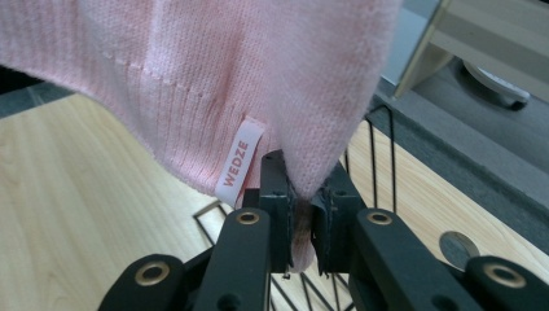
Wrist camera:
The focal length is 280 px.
How much deeper does point (492, 154) sit in the image than point (87, 109), in centimeters? Tell me briefly.
Answer: The front-to-back separation from point (87, 109) back to point (492, 154) is 81.3 cm.
How much deeper does point (429, 175) sit in the image than the small white label at (241, 161), in centimeters? Tell me briefly.
Answer: The front-to-back separation from the small white label at (241, 161) back to point (429, 175) is 28.6 cm.
How much deeper does point (157, 170) sit in the image than the beanie at (214, 78), in centimeters? Tell me briefly.
Answer: The front-to-back separation from the beanie at (214, 78) back to point (157, 170) is 26.1 cm.
What's the range from the camera to point (547, 189), in centimeters? Tell me briefly.
Answer: The distance between the lens and point (547, 189) is 115.9 cm.
